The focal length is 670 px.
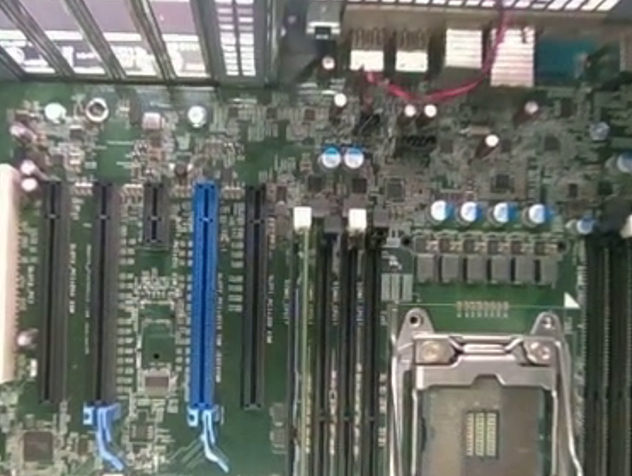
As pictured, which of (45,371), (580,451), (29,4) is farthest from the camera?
(580,451)

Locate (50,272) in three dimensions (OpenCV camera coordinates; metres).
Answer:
(-0.107, 0.014, 0.266)

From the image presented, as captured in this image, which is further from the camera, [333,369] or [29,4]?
[333,369]

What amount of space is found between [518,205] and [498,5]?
81 millimetres

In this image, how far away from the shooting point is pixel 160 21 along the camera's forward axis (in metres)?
0.227

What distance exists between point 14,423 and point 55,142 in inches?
4.63

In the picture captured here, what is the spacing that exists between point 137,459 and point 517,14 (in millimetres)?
229

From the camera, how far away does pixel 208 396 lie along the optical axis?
10.44 inches

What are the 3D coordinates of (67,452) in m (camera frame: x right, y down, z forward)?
(-0.102, 0.088, 0.264)

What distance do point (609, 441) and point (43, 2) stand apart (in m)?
0.273

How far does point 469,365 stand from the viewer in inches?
10.82

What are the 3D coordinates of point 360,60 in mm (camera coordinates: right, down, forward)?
(17, -70, 277)

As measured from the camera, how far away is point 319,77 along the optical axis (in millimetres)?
290

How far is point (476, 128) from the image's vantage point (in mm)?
291

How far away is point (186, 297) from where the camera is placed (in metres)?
0.276

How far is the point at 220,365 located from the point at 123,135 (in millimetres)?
104

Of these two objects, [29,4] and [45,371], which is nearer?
[29,4]

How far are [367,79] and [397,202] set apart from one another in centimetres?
5.3

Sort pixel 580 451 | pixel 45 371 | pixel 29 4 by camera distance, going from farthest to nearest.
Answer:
pixel 580 451, pixel 45 371, pixel 29 4

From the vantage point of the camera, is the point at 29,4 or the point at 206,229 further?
the point at 206,229

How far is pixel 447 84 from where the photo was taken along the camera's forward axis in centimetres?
28.6

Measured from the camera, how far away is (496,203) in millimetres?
291

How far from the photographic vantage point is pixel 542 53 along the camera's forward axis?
0.287m
